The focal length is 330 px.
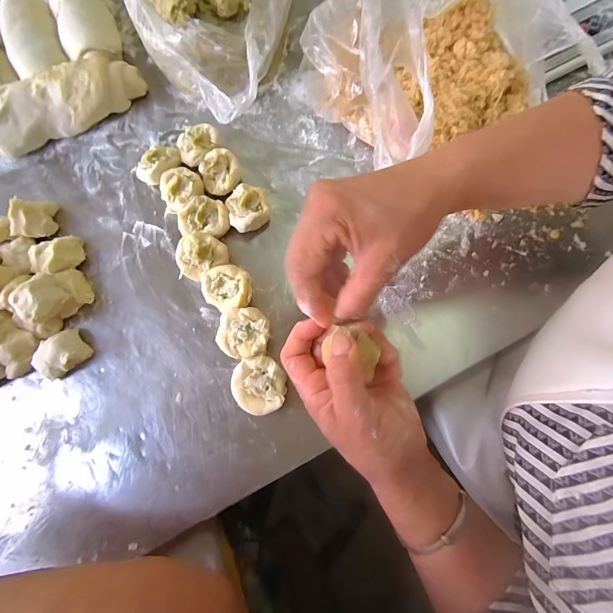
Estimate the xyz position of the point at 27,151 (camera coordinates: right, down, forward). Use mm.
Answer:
(-352, -195, 420)

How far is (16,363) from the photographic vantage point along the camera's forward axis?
34.9cm

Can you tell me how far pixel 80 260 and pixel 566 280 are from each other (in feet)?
1.742

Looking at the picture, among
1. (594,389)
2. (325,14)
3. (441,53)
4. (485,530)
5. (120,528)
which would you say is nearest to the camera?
(594,389)

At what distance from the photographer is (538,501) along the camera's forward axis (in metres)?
0.190

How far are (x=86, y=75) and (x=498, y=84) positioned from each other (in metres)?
0.473

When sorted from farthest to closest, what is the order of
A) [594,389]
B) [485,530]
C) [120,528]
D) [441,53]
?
[441,53] → [120,528] → [485,530] → [594,389]

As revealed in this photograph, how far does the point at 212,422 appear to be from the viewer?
33.2 centimetres

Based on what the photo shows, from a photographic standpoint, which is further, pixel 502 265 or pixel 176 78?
pixel 176 78

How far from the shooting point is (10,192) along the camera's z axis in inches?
16.74

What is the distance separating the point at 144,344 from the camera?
36.3cm

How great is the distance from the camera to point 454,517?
0.805 feet

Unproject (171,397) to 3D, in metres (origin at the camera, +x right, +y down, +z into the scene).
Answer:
(-0.138, 0.093, 0.342)

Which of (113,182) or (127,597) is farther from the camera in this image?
(113,182)

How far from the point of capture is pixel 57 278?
36.5cm

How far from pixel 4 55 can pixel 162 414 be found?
19.92 inches

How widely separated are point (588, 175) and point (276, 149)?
0.314 m

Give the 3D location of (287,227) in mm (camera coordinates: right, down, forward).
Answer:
(-22, -92, 387)

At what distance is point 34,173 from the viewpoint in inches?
16.69

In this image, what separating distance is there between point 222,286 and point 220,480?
0.188m

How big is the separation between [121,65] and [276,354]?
414 millimetres

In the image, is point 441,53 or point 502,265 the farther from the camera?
point 441,53

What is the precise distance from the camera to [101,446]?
33.6 cm
